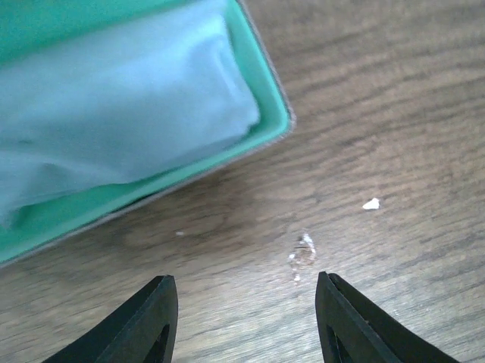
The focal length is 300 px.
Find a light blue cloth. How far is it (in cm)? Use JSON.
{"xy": [120, 103], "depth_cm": 12.3}
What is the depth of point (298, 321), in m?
0.143
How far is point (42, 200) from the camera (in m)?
0.128
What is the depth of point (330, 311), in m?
0.081
